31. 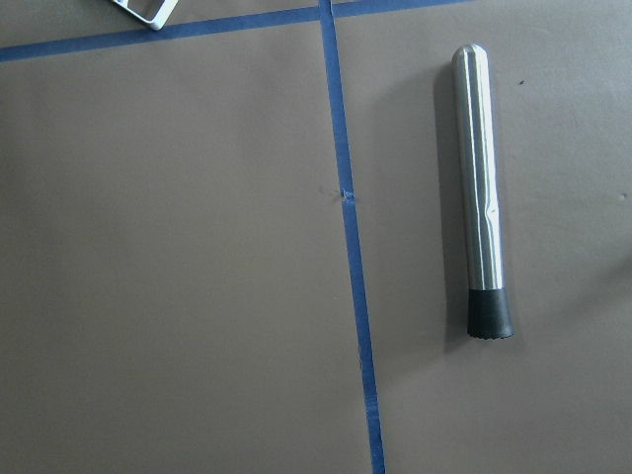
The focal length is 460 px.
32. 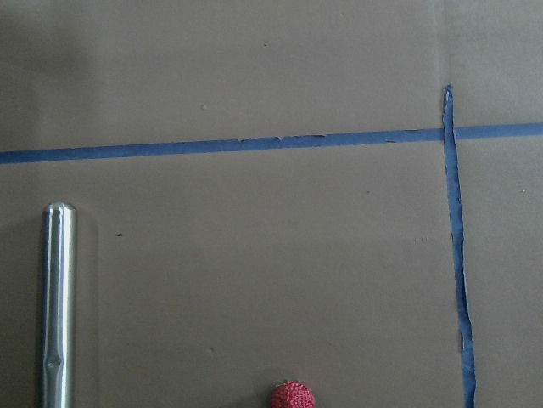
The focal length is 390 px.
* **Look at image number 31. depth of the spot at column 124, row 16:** 0.332 metres
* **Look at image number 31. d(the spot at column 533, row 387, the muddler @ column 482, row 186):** 0.163 metres
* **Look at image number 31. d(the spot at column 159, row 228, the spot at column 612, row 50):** 0.359 metres
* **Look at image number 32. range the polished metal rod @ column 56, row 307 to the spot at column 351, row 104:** 0.271 metres
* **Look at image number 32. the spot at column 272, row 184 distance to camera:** 0.311 metres
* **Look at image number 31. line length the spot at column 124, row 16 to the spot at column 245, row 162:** 0.136 metres
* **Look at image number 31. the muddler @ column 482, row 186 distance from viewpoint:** 0.326 metres
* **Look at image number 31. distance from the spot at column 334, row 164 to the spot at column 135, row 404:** 0.241 metres
